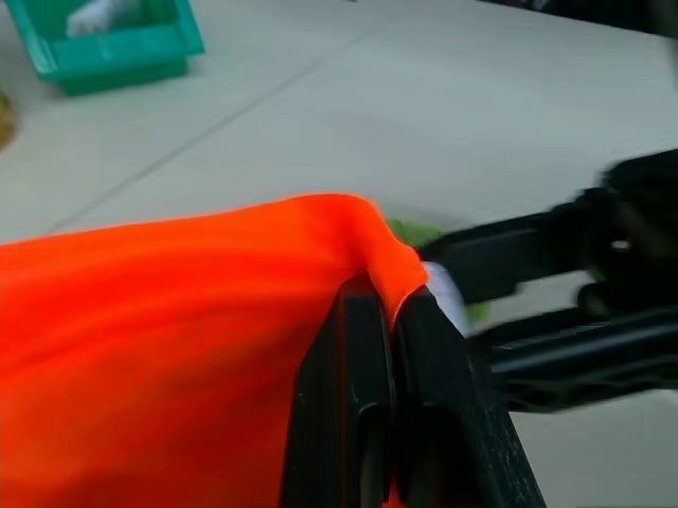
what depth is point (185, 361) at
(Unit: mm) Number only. 103
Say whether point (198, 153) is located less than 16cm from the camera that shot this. no
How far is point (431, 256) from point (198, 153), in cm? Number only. 20.8
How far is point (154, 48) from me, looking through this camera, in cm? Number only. 31.3
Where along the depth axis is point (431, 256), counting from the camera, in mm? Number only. 112
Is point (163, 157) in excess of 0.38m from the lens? no
